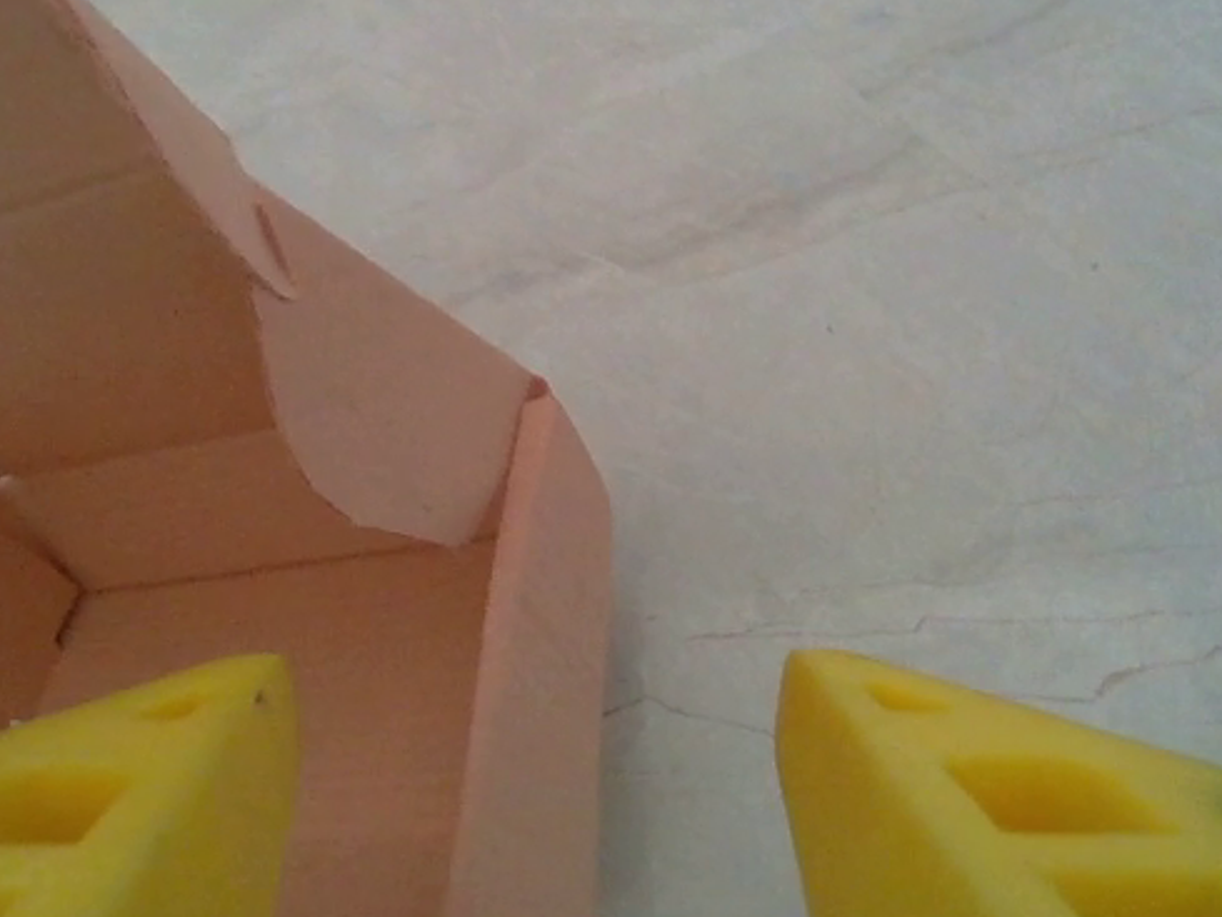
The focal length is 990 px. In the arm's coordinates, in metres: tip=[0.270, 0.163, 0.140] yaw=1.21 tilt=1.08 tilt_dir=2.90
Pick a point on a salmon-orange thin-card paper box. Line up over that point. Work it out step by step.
Salmon-orange thin-card paper box: at (88, 423)
Spot straight below the gripper: (671, 864)
Error right in the image: about -0.098 m
Error up in the image: about 0.071 m
Image right, in the arm's axes = (cos(yaw), sin(yaw)) = (cos(1.21), sin(1.21)) = (0.353, 0.936)
Image up, in the arm's axes = (-sin(yaw), cos(yaw)) = (-0.936, 0.353)
Move = error right * image right + error up * image up = -0.098 * (0.353, 0.936) + 0.071 * (-0.936, 0.353) = (-0.101, -0.067) m
Goal = tip + move = (0.270, 0.163) + (-0.101, -0.067) = (0.169, 0.096) m
Distance to move = sqrt((-0.101)^2 + (-0.067)^2) = 0.121 m
Lined up to begin with (within 0.02 m)? 0.121 >= 0.02, so no
